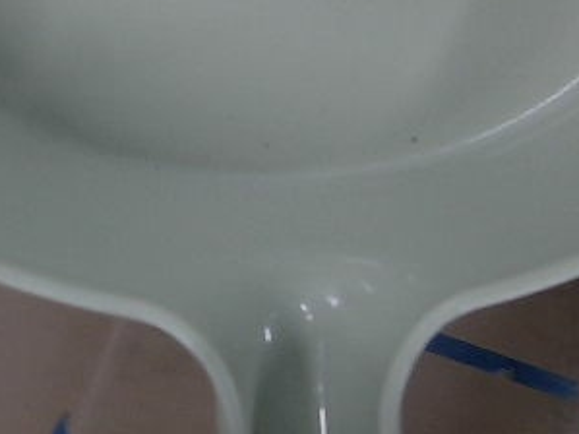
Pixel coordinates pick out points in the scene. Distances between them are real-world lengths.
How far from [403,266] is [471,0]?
0.08 meters

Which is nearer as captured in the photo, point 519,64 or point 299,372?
point 299,372

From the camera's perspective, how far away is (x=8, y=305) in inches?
15.16

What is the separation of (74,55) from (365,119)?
0.07 m

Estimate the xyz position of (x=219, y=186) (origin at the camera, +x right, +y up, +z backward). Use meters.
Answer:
(-0.016, 0.007, -0.202)

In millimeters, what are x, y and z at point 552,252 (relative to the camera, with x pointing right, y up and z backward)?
(46, -6, -162)

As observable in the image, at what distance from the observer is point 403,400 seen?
0.41 meters

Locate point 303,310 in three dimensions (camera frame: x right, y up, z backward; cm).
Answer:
(0.2, -1.7, -16.8)

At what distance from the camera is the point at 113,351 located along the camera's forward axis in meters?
0.40

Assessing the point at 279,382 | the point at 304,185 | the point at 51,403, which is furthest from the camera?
the point at 51,403

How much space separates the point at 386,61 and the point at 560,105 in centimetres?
4.1

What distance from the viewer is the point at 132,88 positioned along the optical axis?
208 millimetres

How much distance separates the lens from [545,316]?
0.41 meters

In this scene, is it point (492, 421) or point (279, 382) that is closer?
point (279, 382)

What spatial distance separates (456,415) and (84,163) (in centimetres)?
27.2

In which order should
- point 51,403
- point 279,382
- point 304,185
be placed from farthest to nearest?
1. point 51,403
2. point 304,185
3. point 279,382

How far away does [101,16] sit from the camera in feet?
0.68

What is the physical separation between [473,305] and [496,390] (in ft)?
0.91

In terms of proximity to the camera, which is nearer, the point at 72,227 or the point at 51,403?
the point at 72,227

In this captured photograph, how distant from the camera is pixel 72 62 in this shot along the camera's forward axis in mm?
206

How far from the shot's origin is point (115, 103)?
208 mm

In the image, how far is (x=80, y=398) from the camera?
39.8cm
